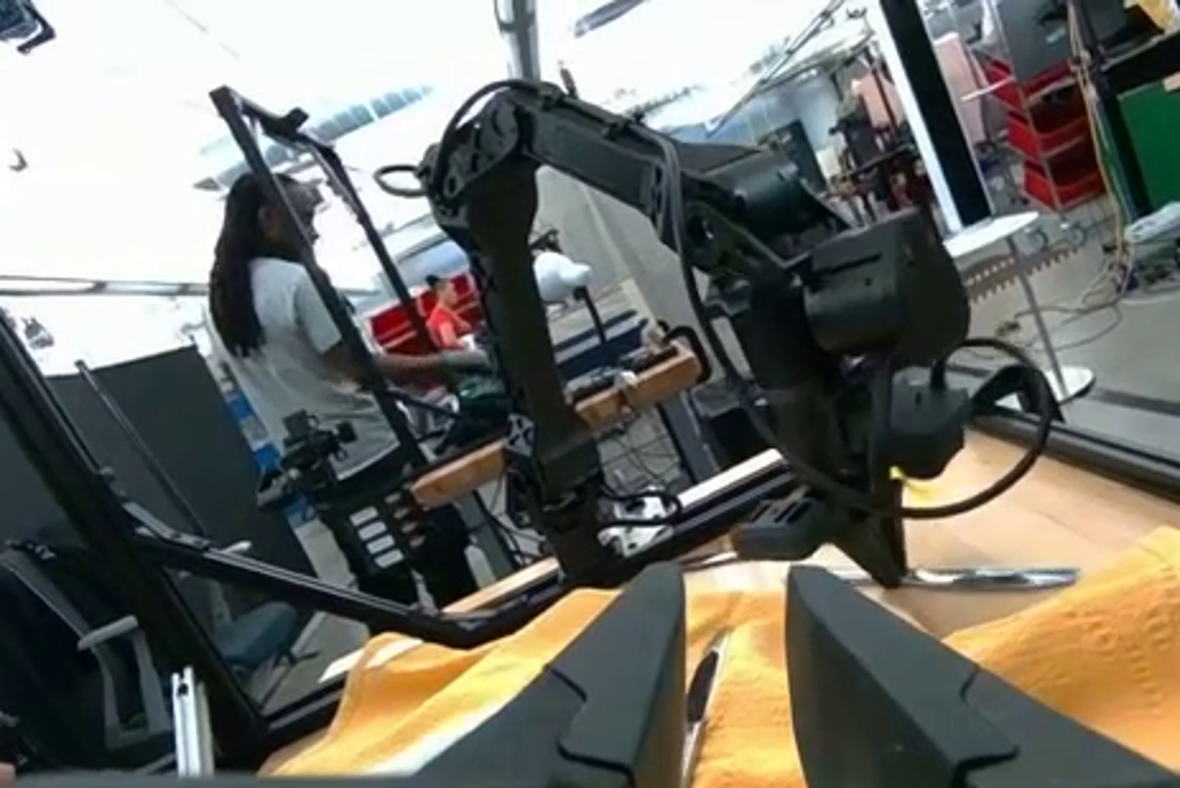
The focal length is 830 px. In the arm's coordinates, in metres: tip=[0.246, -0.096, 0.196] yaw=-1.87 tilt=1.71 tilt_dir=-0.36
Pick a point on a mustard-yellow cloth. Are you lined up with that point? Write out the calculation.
Mustard-yellow cloth: at (1122, 651)
Where the gripper would land if lowered vertically: below the picture
Offset right in the picture ≈ 0.119 m
Offset up in the picture ≈ 0.207 m
Picture right, in the arm's axes = (cos(yaw), sin(yaw)) = (cos(-1.87), sin(-1.87)) = (-0.295, -0.956)
Picture up, in the arm's axes = (-sin(yaw), cos(yaw)) = (0.956, -0.295)
Move = offset right · picture right + offset up · picture up = 0.119 · (-0.295, -0.956) + 0.207 · (0.956, -0.295) = (0.163, -0.175) m
New position = tip + move = (0.246, -0.096) + (0.163, -0.175) = (0.409, -0.271) m
Distance to move = √(0.163² + (-0.175)²) = 0.239 m
Lined up (within 0.02 m)? 0.239 ≥ 0.02, so no
